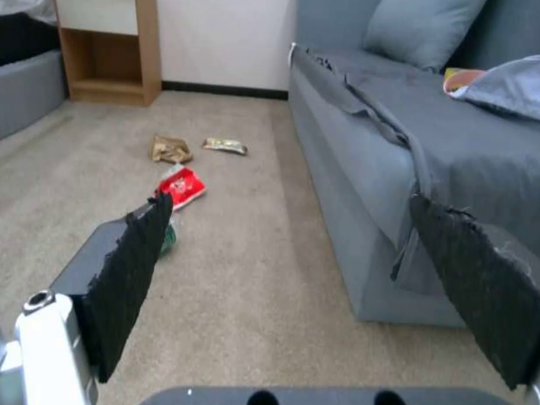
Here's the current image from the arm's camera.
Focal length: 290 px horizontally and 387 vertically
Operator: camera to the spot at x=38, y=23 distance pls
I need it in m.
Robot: Approx. 1.305 m
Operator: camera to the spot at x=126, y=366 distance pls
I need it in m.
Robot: Approx. 0.495 m
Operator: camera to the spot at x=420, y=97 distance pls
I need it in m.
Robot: Approx. 0.720 m
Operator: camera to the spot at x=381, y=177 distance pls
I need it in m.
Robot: Approx. 0.486 m
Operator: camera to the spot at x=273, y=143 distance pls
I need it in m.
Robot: Approx. 1.323 m
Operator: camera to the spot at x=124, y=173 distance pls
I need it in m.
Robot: Approx. 0.983 m
